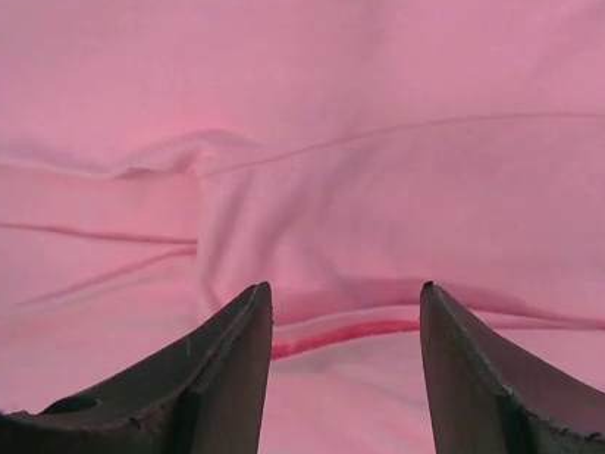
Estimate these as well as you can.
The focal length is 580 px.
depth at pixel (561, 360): 0.230 metres
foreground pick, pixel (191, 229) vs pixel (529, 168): Pixel (529, 168)
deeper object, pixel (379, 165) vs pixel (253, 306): Pixel (379, 165)
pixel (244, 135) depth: 0.239 metres
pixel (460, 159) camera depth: 0.223 metres
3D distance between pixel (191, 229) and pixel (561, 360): 0.167 metres
